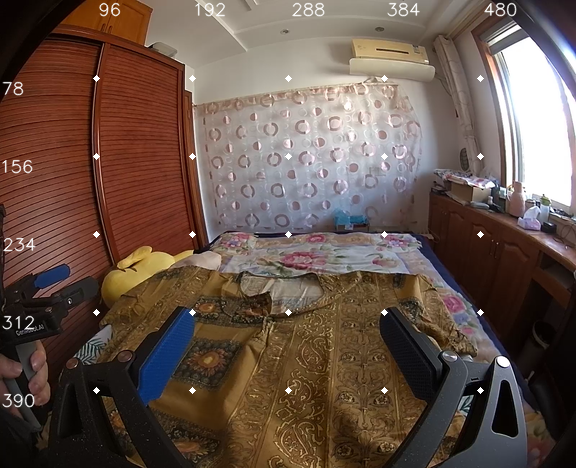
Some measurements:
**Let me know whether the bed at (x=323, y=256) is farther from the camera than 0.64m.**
Yes

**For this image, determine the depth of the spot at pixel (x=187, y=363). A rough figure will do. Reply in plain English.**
0.3m, roughly.

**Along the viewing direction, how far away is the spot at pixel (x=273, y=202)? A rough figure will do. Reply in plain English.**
I'd say 2.2m.

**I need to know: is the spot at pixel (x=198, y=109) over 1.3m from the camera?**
Yes

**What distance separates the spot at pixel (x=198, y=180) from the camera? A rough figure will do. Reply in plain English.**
I'd estimate 2.2m.

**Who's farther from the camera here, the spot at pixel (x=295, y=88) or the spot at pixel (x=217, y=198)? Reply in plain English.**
the spot at pixel (x=217, y=198)

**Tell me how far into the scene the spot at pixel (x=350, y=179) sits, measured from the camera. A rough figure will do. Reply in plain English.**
It's about 2.0m away.

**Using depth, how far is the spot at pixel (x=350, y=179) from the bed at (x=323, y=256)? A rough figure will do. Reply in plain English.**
roughly 1.1m

